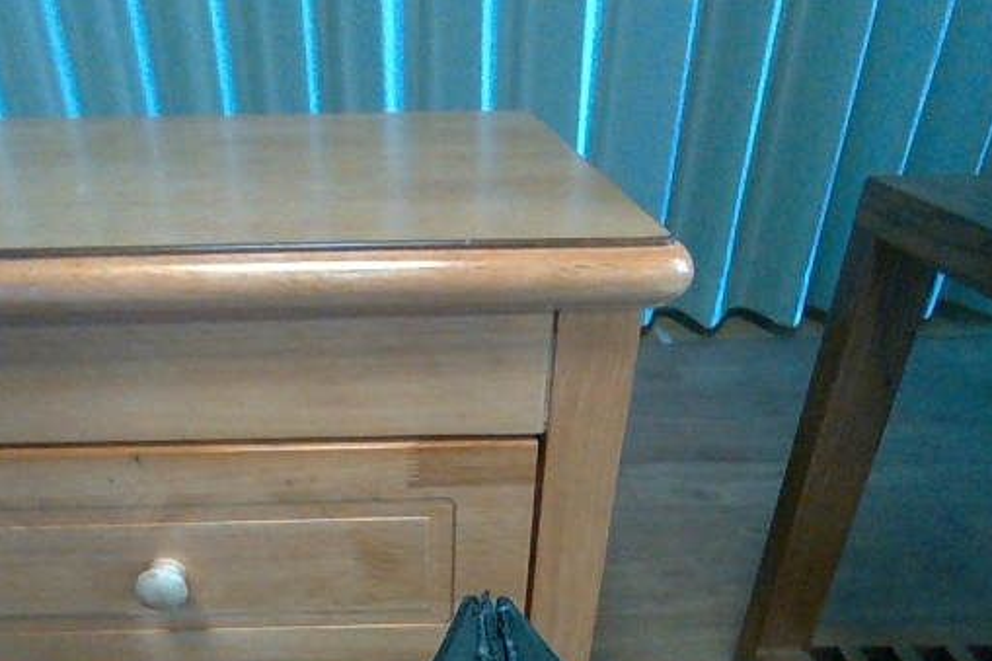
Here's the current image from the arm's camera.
1. I want to know how far the dark wooden slatted rack @ 821,492 is from the camera.
619 mm
2. open gripper how much for the round pale knob @ 164,583?
25 mm
